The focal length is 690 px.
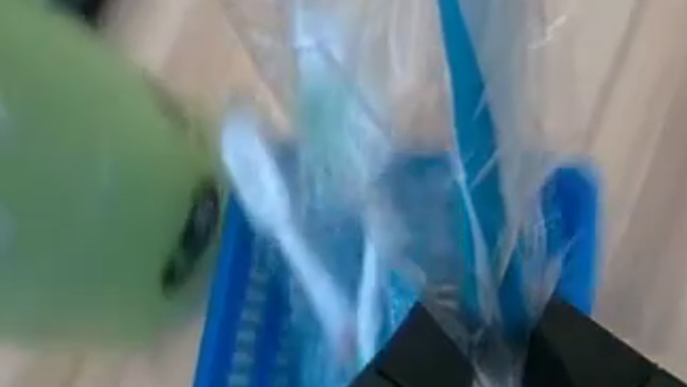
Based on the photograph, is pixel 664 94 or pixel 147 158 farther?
pixel 664 94

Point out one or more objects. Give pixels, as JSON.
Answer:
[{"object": "clear wrapper", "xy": [458, 130]}]

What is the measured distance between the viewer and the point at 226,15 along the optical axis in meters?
0.309

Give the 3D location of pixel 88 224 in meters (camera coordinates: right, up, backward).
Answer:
(-0.069, -0.009, -0.198)

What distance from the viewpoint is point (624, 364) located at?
72 mm

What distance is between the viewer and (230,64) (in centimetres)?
30.3

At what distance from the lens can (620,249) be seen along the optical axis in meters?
0.238

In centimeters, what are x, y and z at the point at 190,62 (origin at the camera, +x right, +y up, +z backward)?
(-6.5, 5.7, -30.9)

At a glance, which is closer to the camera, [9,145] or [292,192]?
[9,145]

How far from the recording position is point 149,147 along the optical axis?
0.222 metres

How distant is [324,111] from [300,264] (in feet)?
0.148

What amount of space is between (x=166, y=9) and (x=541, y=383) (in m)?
0.280

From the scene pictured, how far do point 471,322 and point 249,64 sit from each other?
0.229 m

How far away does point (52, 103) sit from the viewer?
7.08 inches

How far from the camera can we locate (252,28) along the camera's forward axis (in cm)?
30.4

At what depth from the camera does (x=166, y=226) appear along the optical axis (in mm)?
233

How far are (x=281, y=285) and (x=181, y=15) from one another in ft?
0.480

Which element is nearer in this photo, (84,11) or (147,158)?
(147,158)
